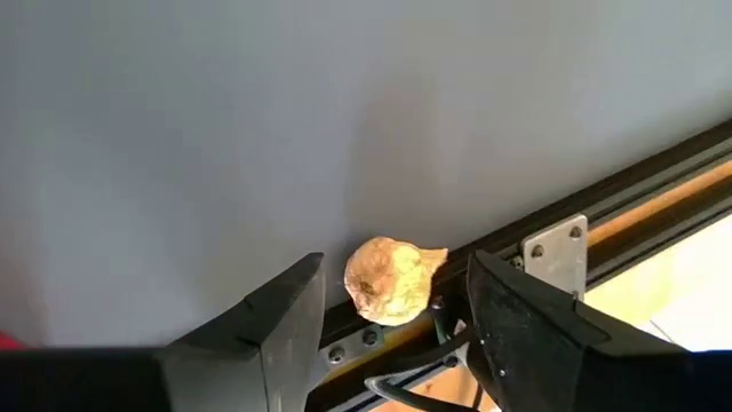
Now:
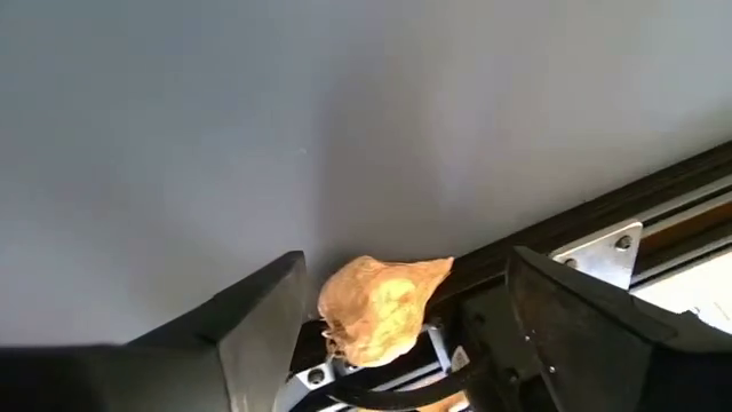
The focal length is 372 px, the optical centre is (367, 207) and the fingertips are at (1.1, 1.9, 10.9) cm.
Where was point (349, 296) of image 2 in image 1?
[373, 259]
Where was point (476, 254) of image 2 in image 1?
[464, 248]
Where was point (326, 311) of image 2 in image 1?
[353, 278]
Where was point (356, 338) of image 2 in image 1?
[381, 292]
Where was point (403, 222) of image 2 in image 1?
[410, 211]
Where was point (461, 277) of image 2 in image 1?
[456, 265]
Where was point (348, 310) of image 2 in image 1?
[373, 270]
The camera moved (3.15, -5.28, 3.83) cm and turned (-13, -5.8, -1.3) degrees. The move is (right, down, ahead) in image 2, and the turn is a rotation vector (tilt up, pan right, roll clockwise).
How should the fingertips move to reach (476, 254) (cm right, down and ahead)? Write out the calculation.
Same point in image 1: (464, 248)
Lens distortion: small
Without the rotation = (464, 248) rotated by (13, 5.8, 1.3) degrees = (506, 166)
Shift in y = 166 - 254 = -88 px
Pixels from centre = 166 - 207 = -41 px
Depth = (focal length · move down - pixels from centre · move ahead) / shift = (372 · (-5.28) - (-41) · 3.83) / (-88) = (-1964.16 - (-157.03)) / (-88) = -1807.13 / (-88) = 20.5 cm
Right of the camera = (x - centre x) · depth / focal length = (476 - 367) · 20.5 / 372 = 6.0 cm
Down from the camera = (y - centre y) · depth / focal length = (254 - 207) · 20.5 / 372 = 2.6 cm
From the fingertips = (right, down, depth) - fingertips = (6.0, 2.6, 20.5) - (1.1, 1.9, 10.9) = (4.9, 0.7, 9.6) cm
Between the fingers? no
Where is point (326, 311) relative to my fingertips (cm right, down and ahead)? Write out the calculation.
Same point in image 1: (353, 278)
Lens distortion: small
Without the rotation = (353, 278) rotated by (13, 5.8, 1.3) degrees = (390, 193)
Shift in y = 193 - 311 = -118 px
Pixels from centre = 193 - 207 = -14 px
Depth = (focal length · move down - pixels from centre · move ahead) / shift = (372 · (-5.28) - (-14) · 3.83) / (-118) = (-1964.16 - (-53.62)) / (-118) = -1910.54 / (-118) = 16.2 cm
Right of the camera = (x - centre x) · depth / focal length = (326 - 367) · 16.2 / 372 = -1.8 cm
Down from the camera = (y - centre y) · depth / focal length = (311 - 207) · 16.2 / 372 = 4.5 cm
From the fingertips = (right, down, depth) - fingertips = (-1.8, 4.5, 16.2) - (1.1, 1.9, 10.9) = (-2.9, 2.6, 5.3) cm
Between the fingers? no
